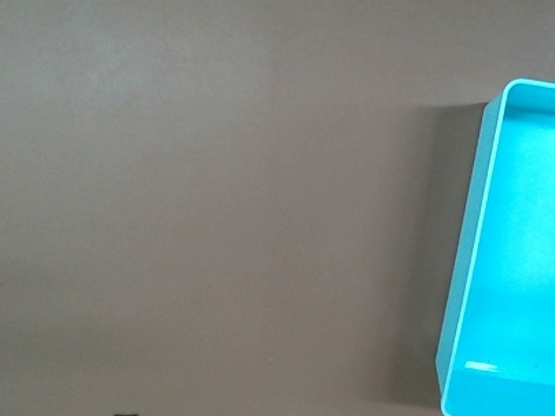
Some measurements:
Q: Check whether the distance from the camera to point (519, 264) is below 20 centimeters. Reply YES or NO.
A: NO
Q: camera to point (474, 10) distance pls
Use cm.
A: Around 53.5 centimeters
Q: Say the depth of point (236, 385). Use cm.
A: Around 61.1 centimeters
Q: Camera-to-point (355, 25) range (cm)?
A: Around 55.3 centimeters
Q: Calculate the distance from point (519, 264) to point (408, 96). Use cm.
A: Around 21.8 centimeters
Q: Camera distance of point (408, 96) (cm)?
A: Around 55.2 centimeters
